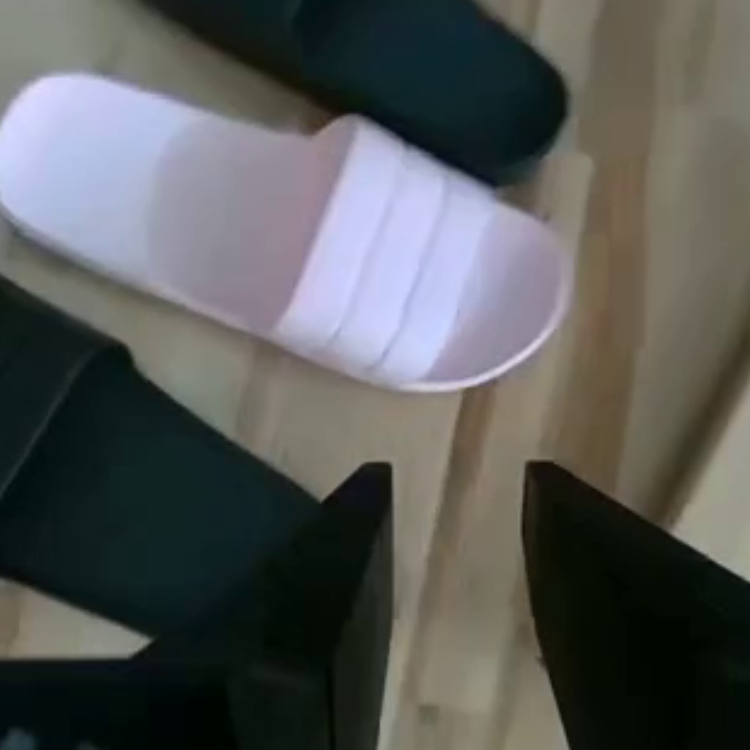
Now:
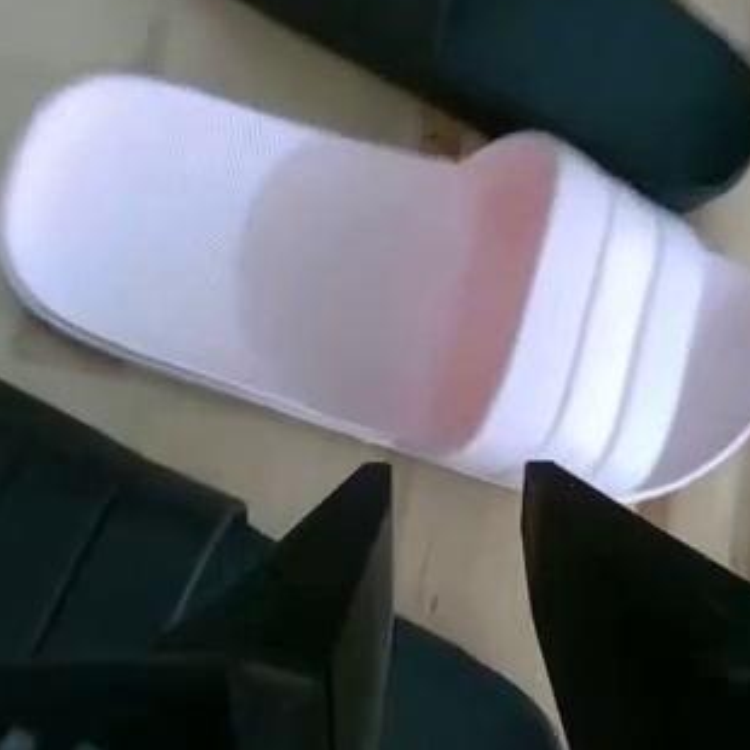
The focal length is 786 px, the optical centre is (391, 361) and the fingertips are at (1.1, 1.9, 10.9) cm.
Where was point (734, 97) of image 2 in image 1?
[539, 89]
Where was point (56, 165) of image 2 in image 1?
[25, 128]
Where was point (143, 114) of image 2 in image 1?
[85, 99]
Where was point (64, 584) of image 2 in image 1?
out of view
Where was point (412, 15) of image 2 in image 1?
[275, 35]
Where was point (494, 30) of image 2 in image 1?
[344, 44]
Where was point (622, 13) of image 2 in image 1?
[450, 29]
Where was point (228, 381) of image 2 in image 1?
[136, 276]
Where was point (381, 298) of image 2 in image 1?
[245, 228]
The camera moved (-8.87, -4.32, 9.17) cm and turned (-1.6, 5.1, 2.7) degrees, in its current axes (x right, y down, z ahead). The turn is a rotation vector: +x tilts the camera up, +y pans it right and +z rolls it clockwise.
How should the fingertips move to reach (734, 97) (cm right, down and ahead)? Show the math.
Same point in image 1: (539, 89)
Lens distortion: small
Corrected for the turn = (539, 89) rotated by (1.6, -5.1, -2.7) degrees = (455, 63)
Parallax in x = 455 - 734 = -279 px
Pixels from centre = 455 - 391 = 64 px
Depth = (focal length · move right - pixels from centre · move ahead) / parallax = (786 · (-8.87) - 64 · 9.17) / (-279) = (-6971.82 - 586.88) / (-279) = -7558.7 / (-279) = 27.1 cm
Right of the camera = (x - centre x) · depth / focal length = (734 - 391) · 27.1 / 786 = 11.8 cm
Down from the camera = (y - centre y) · depth / focal length = (97 - 361) · 27.1 / 786 = -9.1 cm
From the fingertips = (right, down, depth) - fingertips = (11.8, -9.1, 27.1) - (1.1, 1.9, 10.9) = (10.7, -11.0, 16.2) cm
Between the fingers? no
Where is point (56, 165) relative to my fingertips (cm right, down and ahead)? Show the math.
Same point in image 1: (25, 128)
Lens distortion: small
Corrected for the turn = (25, 128) rotated by (1.6, -5.1, -2.7) degrees = (-80, 112)
Parallax in x = -80 - 56 = -136 px
Pixels from centre = -80 - 391 = -471 px
Depth = (focal length · move right - pixels from centre · move ahead) / parallax = (786 · (-8.87) - (-471) · 9.17) / (-136) = (-6971.82 - (-4319.07)) / (-136) = -2652.75 / (-136) = 19.5 cm
Right of the camera = (x - centre x) · depth / focal length = (56 - 391) · 19.5 / 786 = -8.3 cm
Down from the camera = (y - centre y) · depth / focal length = (165 - 361) · 19.5 / 786 = -4.9 cm
From the fingertips = (right, down, depth) - fingertips = (-8.3, -4.9, 19.5) - (1.1, 1.9, 10.9) = (-9.4, -6.8, 8.6) cm
Between the fingers? no
